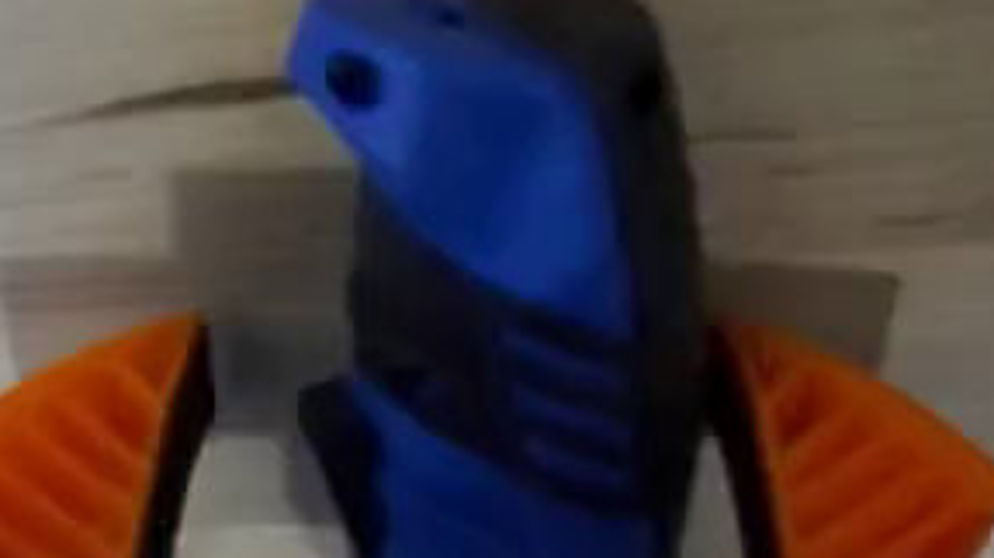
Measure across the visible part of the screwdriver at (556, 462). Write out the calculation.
Actual size: about 5.3 cm
Edge pixels: (321, 469), (695, 458)
Size in pixels = sqrt((695 - 321)^2 + (469 - 458)^2) = 374 px
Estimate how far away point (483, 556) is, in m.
0.152
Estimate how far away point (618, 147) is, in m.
0.155
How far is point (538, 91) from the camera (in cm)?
15.2
